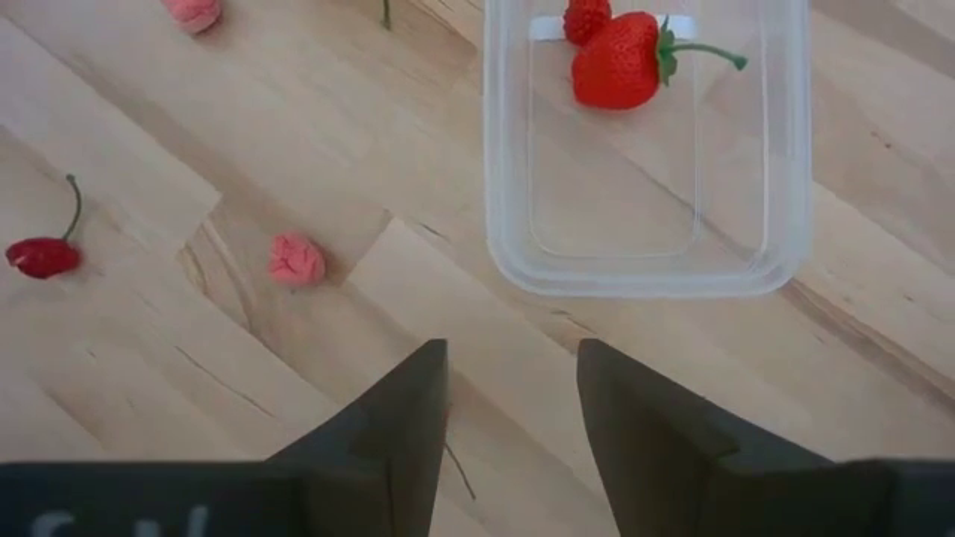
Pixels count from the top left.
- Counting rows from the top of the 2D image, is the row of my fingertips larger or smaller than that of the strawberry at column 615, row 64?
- larger
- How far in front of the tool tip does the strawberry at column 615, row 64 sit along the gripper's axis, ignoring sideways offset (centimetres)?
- 13.2 centimetres
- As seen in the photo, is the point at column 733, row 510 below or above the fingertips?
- below
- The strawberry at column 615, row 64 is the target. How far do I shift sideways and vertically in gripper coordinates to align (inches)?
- right by 2.0 inches and up by 2.6 inches
